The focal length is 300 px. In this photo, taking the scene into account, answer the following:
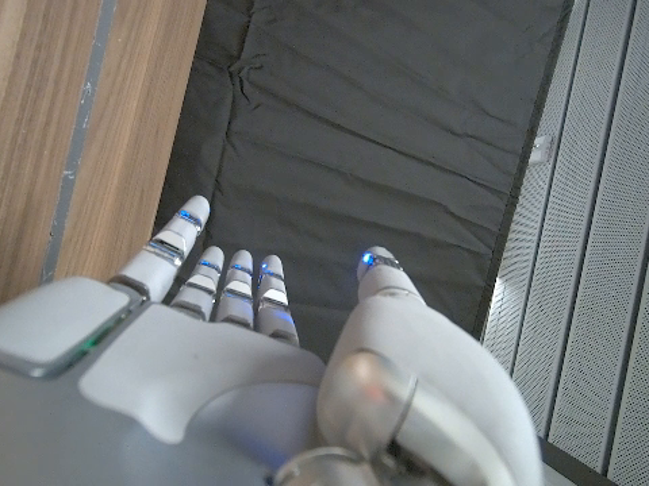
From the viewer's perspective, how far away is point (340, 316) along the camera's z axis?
2.326ft

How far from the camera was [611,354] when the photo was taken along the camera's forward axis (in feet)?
3.95

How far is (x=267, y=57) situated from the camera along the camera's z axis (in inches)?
23.99

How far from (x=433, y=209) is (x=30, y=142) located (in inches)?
30.20

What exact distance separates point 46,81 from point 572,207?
5.905 ft

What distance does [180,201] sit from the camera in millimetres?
539

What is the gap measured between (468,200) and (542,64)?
38.8cm

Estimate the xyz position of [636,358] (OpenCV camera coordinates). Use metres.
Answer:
(1.050, 0.367, 1.141)

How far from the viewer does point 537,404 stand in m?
1.38

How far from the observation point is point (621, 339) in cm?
118.9

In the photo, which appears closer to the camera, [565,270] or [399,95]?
[399,95]

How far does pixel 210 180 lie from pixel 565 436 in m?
1.57

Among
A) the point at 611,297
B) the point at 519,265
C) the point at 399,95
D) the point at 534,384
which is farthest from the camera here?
the point at 519,265

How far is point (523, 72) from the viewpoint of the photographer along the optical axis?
0.85 metres

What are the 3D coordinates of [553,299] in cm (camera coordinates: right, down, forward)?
(99.3, 23.1, 143.4)

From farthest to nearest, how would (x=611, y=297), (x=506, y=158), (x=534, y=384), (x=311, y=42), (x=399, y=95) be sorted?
(x=534, y=384) → (x=611, y=297) → (x=506, y=158) → (x=399, y=95) → (x=311, y=42)

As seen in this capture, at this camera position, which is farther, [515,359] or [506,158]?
[515,359]

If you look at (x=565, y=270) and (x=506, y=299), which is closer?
(x=565, y=270)

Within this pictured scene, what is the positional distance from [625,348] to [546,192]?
70.3 centimetres

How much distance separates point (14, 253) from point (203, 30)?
1.767ft

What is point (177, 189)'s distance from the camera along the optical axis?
21.10 inches

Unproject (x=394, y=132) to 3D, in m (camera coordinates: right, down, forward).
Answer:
(0.161, -0.241, 0.742)

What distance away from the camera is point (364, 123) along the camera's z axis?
0.71 meters
